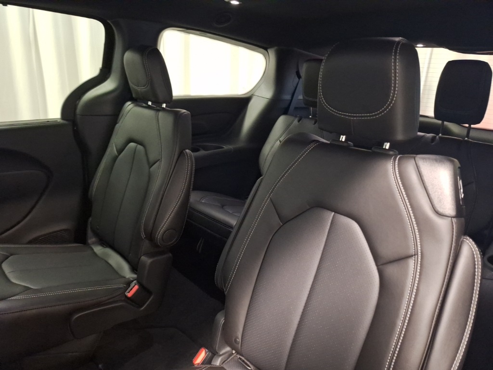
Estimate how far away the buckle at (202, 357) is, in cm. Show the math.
Edge pixels: (207, 349), (195, 366)
Actual size ≈ 5.7 cm
Size in the image = sqrt((207 - 195)^2 + (366 - 349)^2) = 21 px
Focal length ≈ 330 px
Distance = focal length * actual size / size in the image = 330 * 5.7 / 21 = 89.6 cm
